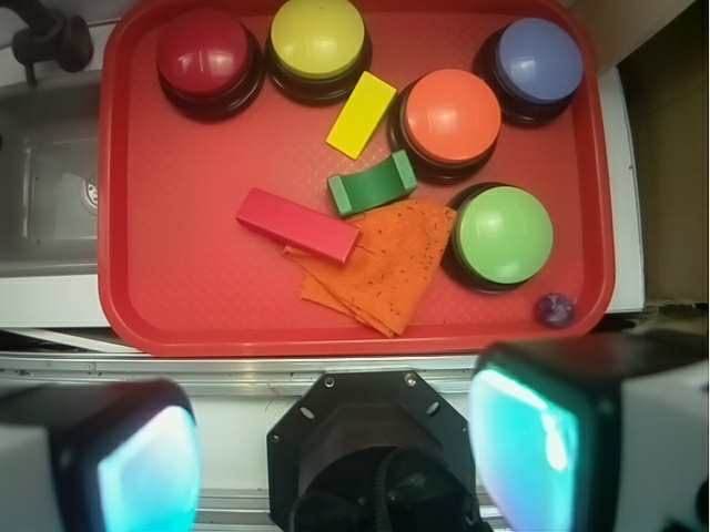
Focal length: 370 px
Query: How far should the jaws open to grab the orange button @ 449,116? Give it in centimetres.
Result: 7.1 cm
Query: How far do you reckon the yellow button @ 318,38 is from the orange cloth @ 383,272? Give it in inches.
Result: 6.9 in
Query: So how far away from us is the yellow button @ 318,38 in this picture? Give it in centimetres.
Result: 25.6 cm
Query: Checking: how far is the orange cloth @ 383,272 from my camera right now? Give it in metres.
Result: 0.270 m
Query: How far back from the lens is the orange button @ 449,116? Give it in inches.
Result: 10.1 in
